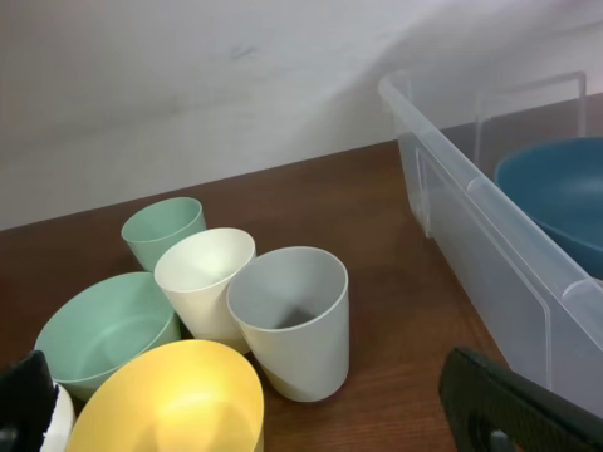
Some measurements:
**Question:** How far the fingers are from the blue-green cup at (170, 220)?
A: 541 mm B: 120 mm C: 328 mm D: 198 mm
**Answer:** C: 328 mm

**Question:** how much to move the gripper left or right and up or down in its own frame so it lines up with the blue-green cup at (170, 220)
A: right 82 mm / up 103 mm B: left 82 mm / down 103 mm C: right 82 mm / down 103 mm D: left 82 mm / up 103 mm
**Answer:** B: left 82 mm / down 103 mm

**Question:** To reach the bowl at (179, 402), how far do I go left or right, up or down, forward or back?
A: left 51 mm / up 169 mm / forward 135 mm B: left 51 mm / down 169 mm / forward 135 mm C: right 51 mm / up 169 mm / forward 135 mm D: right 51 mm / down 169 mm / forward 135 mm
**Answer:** B: left 51 mm / down 169 mm / forward 135 mm

